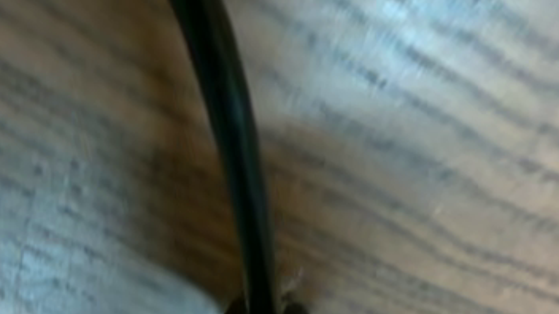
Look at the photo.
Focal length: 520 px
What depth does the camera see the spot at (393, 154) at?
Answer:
9.0 cm
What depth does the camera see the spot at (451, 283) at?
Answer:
10.1 cm
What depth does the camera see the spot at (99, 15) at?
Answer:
7.6 cm
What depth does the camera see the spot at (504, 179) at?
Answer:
9.4 cm
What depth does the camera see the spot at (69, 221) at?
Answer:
8.9 cm
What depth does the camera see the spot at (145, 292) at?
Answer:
9.5 cm
